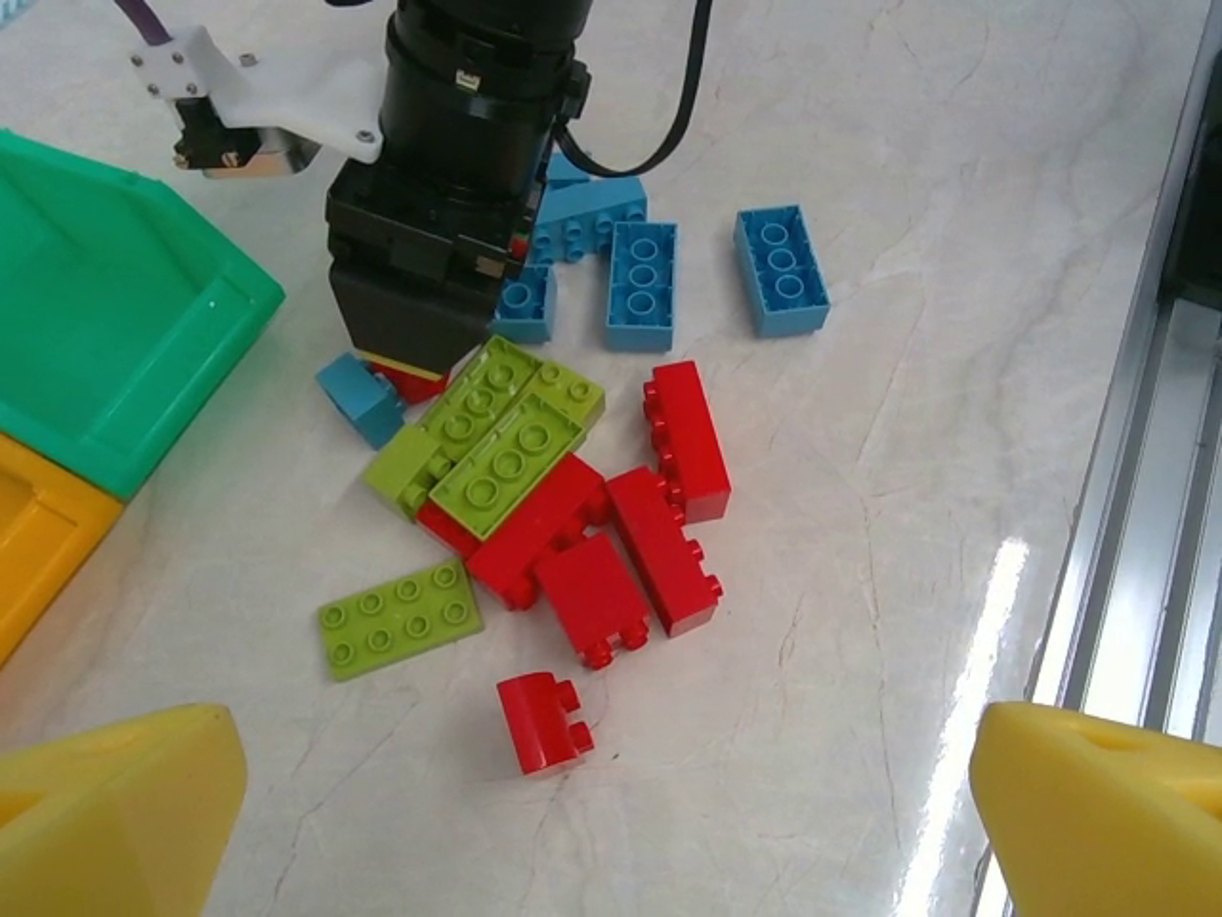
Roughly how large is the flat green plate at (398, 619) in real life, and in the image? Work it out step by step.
Physical span ≈ 6.4 cm
Edge pixels: (323, 647), (472, 592)
Span in pixels = √((472 - 323)² + (647 - 592)²) = 159 px
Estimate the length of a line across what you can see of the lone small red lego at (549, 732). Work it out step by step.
Physical span ≈ 3.2 cm
Edge pixels: (533, 672), (559, 766)
Span in pixels = √((559 - 533)² + (766 - 672)²) = 98 px
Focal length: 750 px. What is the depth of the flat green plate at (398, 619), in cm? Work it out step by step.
Depth = focal length · physical span / span in pixels = 750 · 6.4 / 159 = 30.2 cm
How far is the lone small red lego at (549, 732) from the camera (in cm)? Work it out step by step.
Depth = focal length · physical span / span in pixels = 750 · 3.2 / 98 = 24.5 cm
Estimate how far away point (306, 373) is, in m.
0.37
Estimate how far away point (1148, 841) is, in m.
0.07
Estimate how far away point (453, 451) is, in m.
0.34
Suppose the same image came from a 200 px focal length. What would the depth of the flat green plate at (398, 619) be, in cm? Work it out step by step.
Depth = focal length · physical span / span in pixels = 200 · 6.4 / 159 = 8.1 cm
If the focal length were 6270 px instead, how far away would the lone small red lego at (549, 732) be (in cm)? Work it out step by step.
Depth = focal length · physical span / span in pixels = 6270 · 3.2 / 98 = 204.7 cm
